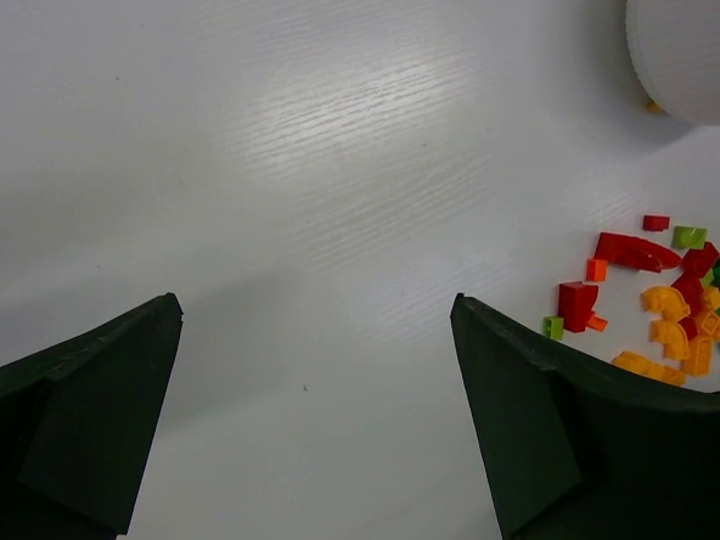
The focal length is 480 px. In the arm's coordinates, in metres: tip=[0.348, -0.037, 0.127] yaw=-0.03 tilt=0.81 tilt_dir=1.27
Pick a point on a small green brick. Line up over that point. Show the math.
Small green brick: pixel (553, 324)
Spot straight below the gripper: (264, 262)
Error right in the picture ≈ 0.199 m
Error up in the picture ≈ -0.052 m
Picture right, in the arm's axes = (cos(yaw), sin(yaw)) = (cos(-0.03), sin(-0.03)) = (1.000, -0.030)
Picture up, in the arm's axes = (-sin(yaw), cos(yaw)) = (0.030, 1.000)
Move = error right × picture right + error up × picture up = 0.199 × (1.000, -0.030) + (-0.052) × (0.030, 1.000) = (0.197, -0.058) m
Goal = tip + move = (0.348, -0.037) + (0.197, -0.058) = (0.545, -0.095) m
Length of the move = √(0.197² + (-0.058)²) = 0.205 m
Lined up already (within 0.02 m)? 0.205 ≥ 0.02, so no
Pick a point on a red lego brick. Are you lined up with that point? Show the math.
Red lego brick: pixel (626, 251)
Spot straight below the gripper: (264, 262)
Error right in the picture ≈ 0.246 m
Error up in the picture ≈ -0.002 m
Picture right, in the arm's axes = (cos(yaw), sin(yaw)) = (cos(-0.03), sin(-0.03)) = (1.000, -0.030)
Picture up, in the arm's axes = (-sin(yaw), cos(yaw)) = (0.030, 1.000)
Move = error right × picture right + error up × picture up = 0.246 × (1.000, -0.030) + (-0.002) × (0.030, 1.000) = (0.246, -0.009) m
Goal = tip + move = (0.348, -0.037) + (0.246, -0.009) = (0.594, -0.046) m
Length of the move = √(0.246² + (-0.009)²) = 0.246 m
Lined up (within 0.02 m)? 0.246 ≥ 0.02, so no
